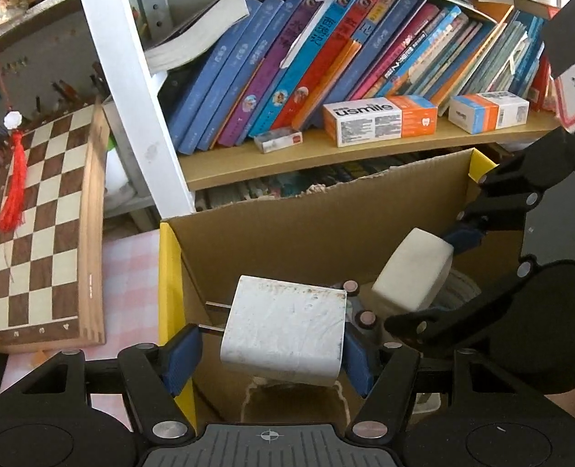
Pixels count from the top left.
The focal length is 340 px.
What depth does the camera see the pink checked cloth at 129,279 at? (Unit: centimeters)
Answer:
Somewhere near 33.2 cm.
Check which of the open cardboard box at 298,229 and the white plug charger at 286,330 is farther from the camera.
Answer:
Farther: the open cardboard box
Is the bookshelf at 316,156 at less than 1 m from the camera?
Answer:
yes
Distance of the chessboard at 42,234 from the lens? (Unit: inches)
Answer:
10.6 in or so.
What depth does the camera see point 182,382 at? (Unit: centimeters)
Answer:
Roughly 10.4 cm from the viewpoint.
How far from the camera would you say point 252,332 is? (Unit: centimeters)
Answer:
About 13.0 cm from the camera.
